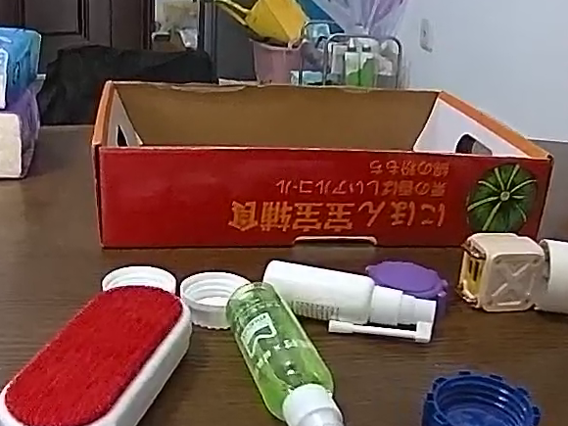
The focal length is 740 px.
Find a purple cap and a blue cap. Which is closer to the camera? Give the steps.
Purple cap: pixel (407, 282), depth ≈ 41.7 cm
Blue cap: pixel (481, 419), depth ≈ 31.4 cm
Comparison: 31.4 < 41.7
Closer to the camera: blue cap
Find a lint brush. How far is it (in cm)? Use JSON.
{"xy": [94, 385], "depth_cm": 30.4}
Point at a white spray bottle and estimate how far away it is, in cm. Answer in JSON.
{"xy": [342, 297], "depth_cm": 39.5}
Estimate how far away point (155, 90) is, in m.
0.67
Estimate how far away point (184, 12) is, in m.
4.49
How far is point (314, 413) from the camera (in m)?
0.29
